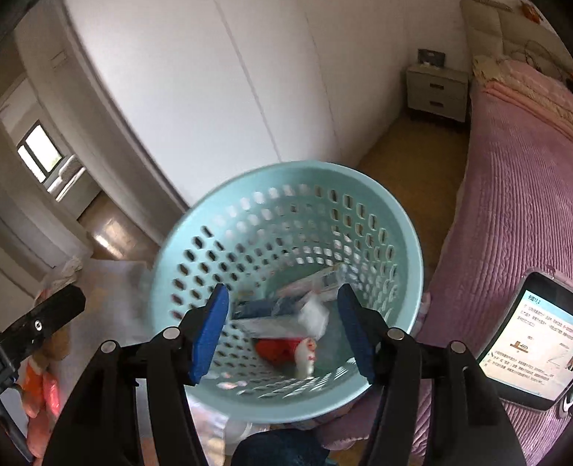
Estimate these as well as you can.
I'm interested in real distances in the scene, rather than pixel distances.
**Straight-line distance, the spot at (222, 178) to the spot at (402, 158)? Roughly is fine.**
1122 mm

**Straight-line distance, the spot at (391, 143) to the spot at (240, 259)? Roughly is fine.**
1415 mm

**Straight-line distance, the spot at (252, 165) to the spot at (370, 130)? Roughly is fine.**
919 mm

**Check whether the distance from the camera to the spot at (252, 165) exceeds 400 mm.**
yes

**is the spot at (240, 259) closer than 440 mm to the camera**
yes

